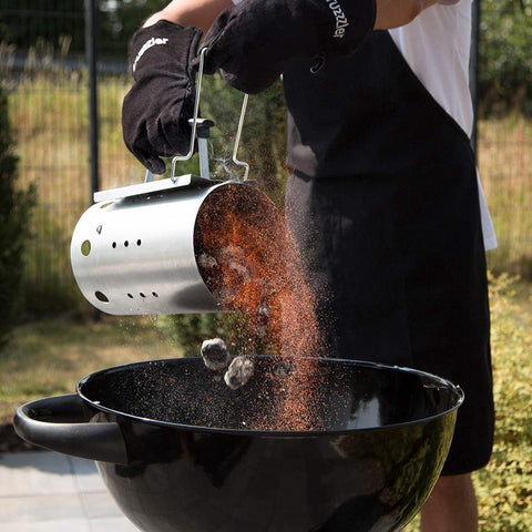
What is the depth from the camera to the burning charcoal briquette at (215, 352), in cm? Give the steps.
Edge pixels: (215, 338), (215, 371)
Real span across the line of sight ~ 4.8 cm
Span in the image = 371 - 338 = 33 px
Focal length ~ 1400 px
Depth = focal length * real span / span in the image = 1400 * 4.8 / 33 = 203.6 cm
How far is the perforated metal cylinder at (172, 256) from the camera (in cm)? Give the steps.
Edge pixels: (71, 238), (273, 229)
Real span across the line of sight ~ 28.2 cm
Span in the image = sqrt((273 - 71)**2 + (238 - 229)**2) = 202 px
Depth = focal length * real span / span in the image = 1400 * 28.2 / 202 = 195.4 cm
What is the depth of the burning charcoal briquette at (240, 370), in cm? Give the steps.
Edge pixels: (238, 355), (238, 388)
Real span across the line of sight ~ 4.7 cm
Span in the image = 388 - 355 = 33 px
Depth = focal length * real span / span in the image = 1400 * 4.7 / 33 = 199.4 cm
